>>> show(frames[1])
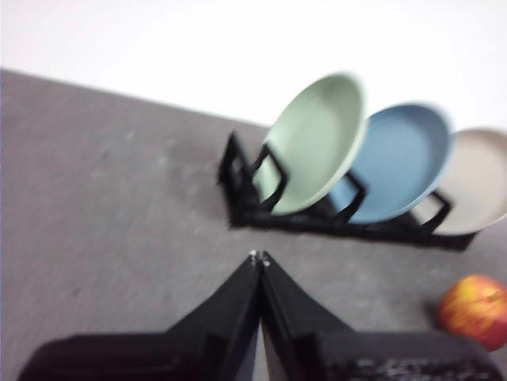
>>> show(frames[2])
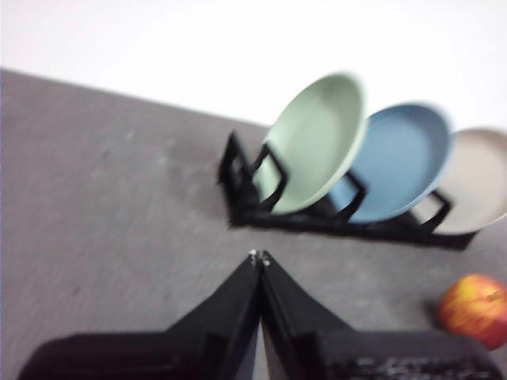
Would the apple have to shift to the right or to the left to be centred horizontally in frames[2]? Left
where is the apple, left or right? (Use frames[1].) Right
